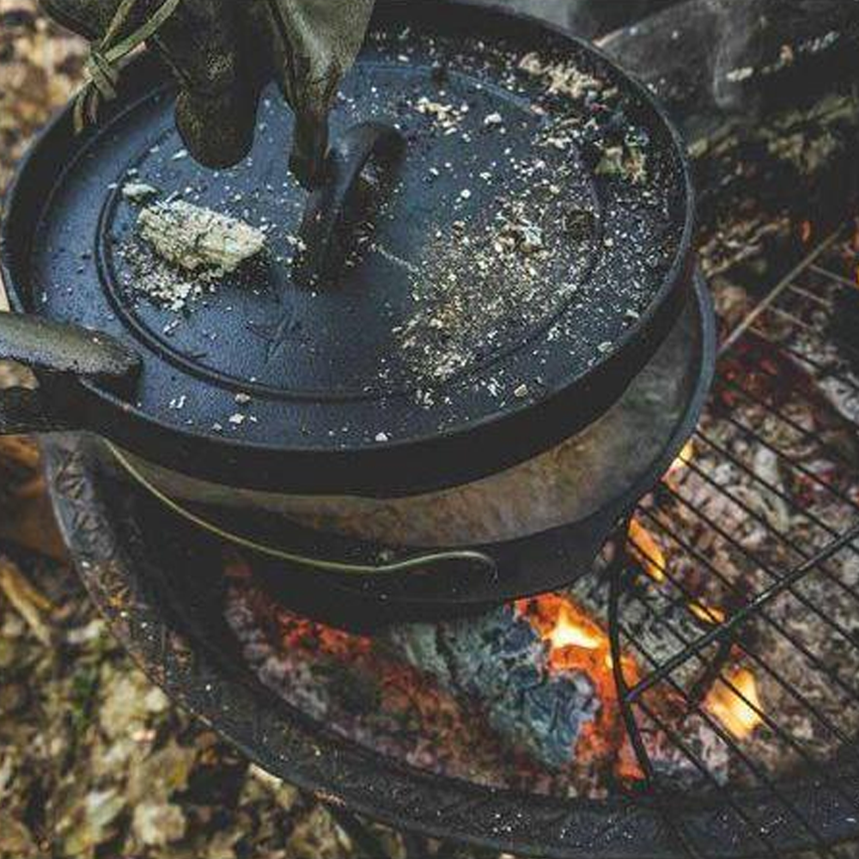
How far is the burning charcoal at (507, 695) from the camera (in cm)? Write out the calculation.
Edge pixels: (401, 625), (571, 762)
Actual span ≈ 11.6 cm
Span in pixels = √((571 - 401)² + (762 - 625)²) = 218 px
Focal length ≈ 1550 px
Distance = focal length × actual span / span in pixels = 1550 × 11.6 / 218 = 82.5 cm
